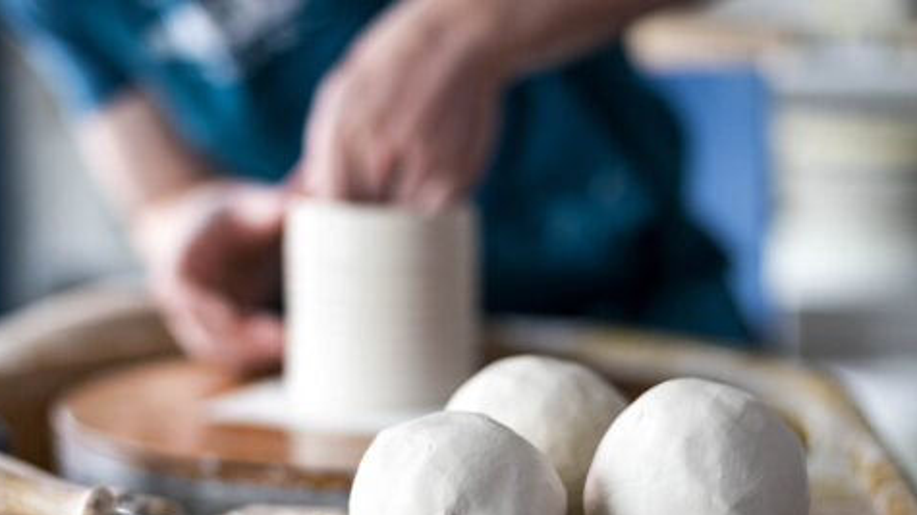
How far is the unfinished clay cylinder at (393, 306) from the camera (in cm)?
144.5
